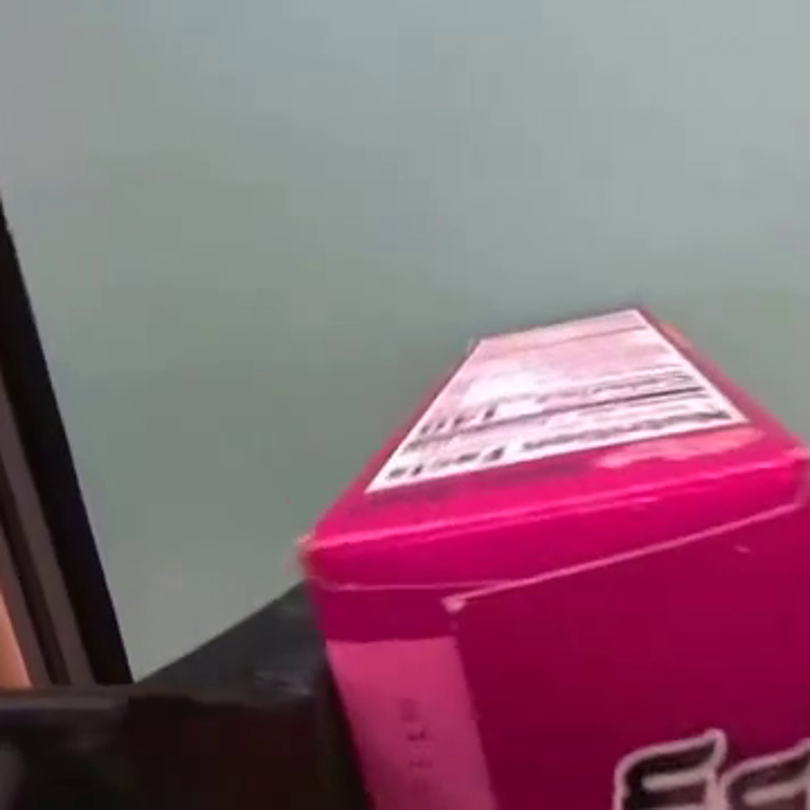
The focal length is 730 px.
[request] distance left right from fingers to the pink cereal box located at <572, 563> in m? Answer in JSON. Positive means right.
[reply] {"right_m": -0.005}
